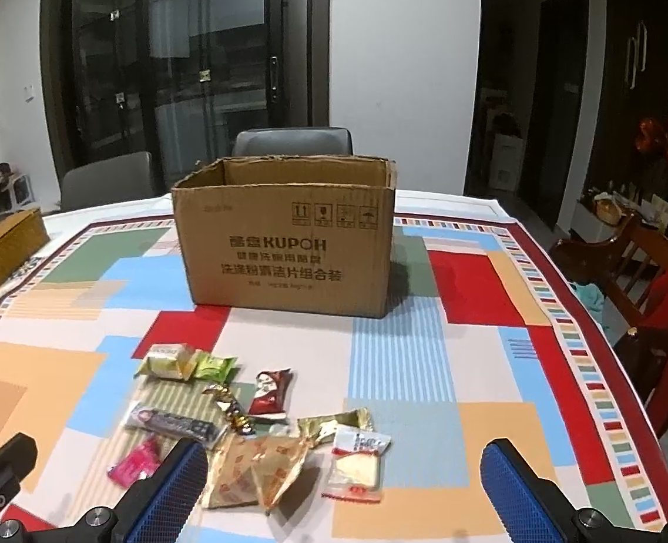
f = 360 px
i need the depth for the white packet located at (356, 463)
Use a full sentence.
From the lens, the white packet located at (356, 463) is about 23.6 centimeters away.
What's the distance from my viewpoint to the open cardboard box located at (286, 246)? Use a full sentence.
The open cardboard box located at (286, 246) has a depth from the camera of 36.5 centimeters.
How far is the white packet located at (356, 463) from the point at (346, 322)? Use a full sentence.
The white packet located at (356, 463) and the point at (346, 322) sit about 17.9 centimeters from each other.
